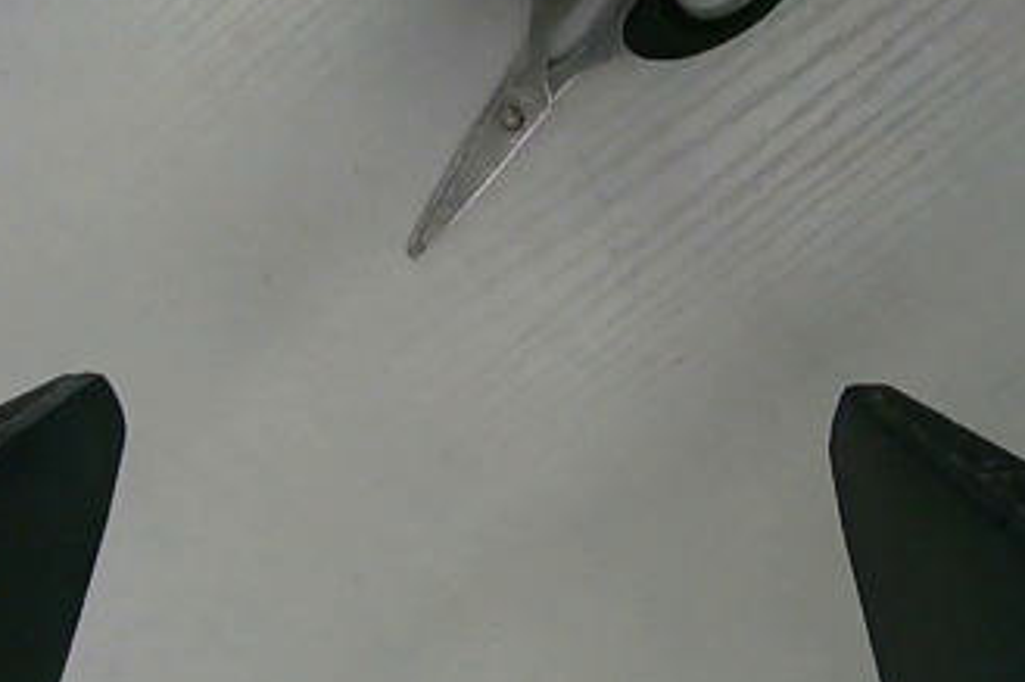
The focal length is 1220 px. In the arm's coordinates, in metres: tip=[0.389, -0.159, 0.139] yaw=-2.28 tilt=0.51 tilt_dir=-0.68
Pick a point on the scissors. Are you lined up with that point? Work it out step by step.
Scissors: at (652, 29)
Where the gripper would land: (508, 146)
Offset right in the image ≈ 0.030 m
Offset up in the image ≈ 0.025 m
Image right, in the arm's axes = (cos(yaw), sin(yaw)) = (cos(-2.28), sin(-2.28)) = (-0.651, -0.759)
Image up, in the arm's axes = (-sin(yaw), cos(yaw)) = (0.759, -0.651)
Move = offset right × image right + offset up × image up = 0.030 × (-0.651, -0.759) + 0.025 × (0.759, -0.651) = (-0.001, -0.039) m
Goal = tip + move = (0.389, -0.159) + (-0.001, -0.039) = (0.388, -0.198) m
Length of the move = √((-0.001)² + (-0.039)²) = 0.039 m
Lined up (within 0.02 m)? 0.039 ≥ 0.02, so no
